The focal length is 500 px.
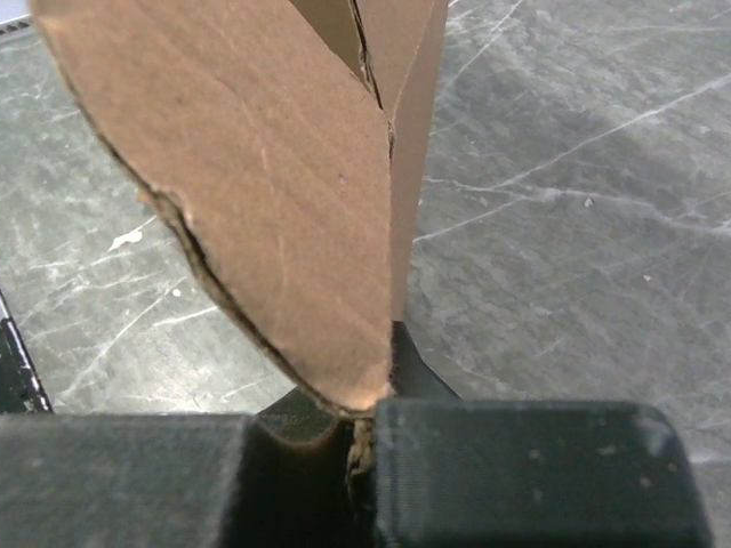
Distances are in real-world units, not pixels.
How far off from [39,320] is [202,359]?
16.9 centimetres

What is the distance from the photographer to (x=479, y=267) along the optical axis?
0.395 meters

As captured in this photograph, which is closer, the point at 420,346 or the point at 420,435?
the point at 420,435

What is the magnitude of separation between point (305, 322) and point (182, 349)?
1.247 feet

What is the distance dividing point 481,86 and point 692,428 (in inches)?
13.26

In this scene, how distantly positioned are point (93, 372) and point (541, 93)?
46.4 centimetres

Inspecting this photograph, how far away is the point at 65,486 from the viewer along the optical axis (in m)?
0.032

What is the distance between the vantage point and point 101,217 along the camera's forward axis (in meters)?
0.495

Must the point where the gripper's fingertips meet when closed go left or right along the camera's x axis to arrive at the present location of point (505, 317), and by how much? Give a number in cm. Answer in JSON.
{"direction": "right", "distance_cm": 10.2}

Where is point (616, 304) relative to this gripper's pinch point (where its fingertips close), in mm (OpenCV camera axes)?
(184, 5, 211)

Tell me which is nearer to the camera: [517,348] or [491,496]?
[491,496]

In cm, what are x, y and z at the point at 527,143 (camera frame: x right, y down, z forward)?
(14.3, -11.6, 42.8)

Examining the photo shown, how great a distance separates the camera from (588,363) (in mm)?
349

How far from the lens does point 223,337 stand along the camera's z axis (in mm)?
419

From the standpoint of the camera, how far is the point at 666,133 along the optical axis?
0.404 metres

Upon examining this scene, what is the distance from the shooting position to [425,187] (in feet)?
1.411

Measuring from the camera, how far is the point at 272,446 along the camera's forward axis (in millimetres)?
42

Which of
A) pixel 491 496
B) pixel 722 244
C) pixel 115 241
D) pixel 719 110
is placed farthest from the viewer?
pixel 115 241

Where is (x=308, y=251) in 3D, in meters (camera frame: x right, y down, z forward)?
(-0.009, -0.003, 0.077)

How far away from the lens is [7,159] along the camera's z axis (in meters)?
0.553

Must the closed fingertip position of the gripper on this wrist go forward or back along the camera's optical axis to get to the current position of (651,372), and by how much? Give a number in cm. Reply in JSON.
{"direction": "forward", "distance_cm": 18.8}

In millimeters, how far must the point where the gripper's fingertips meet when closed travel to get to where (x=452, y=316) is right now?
243

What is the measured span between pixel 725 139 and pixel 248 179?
46.3cm

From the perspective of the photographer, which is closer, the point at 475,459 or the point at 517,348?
the point at 475,459

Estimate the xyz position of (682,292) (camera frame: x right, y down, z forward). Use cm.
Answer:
(23.8, 1.4, 35.3)

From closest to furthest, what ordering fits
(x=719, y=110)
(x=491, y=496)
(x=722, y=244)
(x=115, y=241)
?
(x=491, y=496), (x=722, y=244), (x=719, y=110), (x=115, y=241)

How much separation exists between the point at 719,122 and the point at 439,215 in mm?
253
